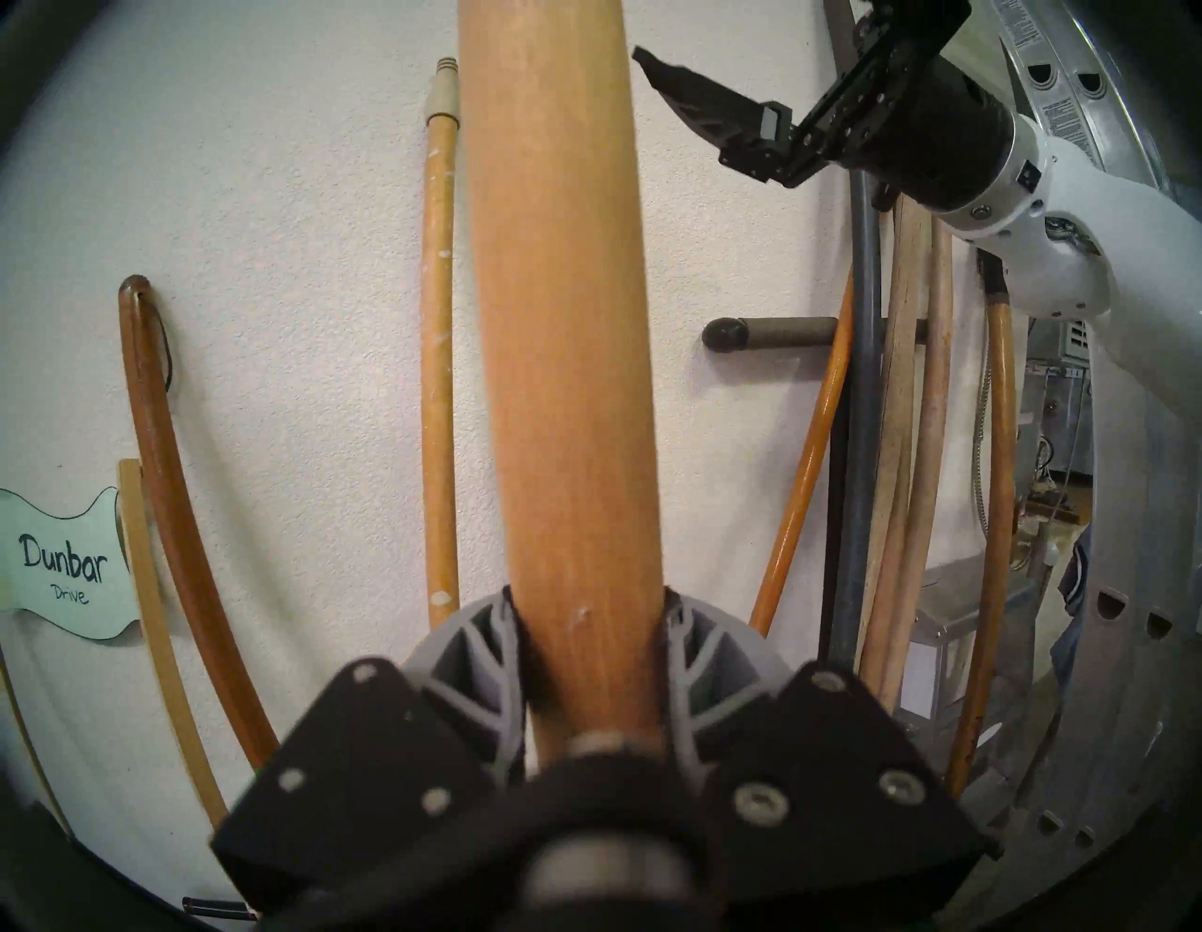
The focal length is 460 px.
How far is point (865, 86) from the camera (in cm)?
17.3
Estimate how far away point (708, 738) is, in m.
0.075
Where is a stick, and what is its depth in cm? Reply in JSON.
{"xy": [548, 128], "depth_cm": 8.2}
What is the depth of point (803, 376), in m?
0.559
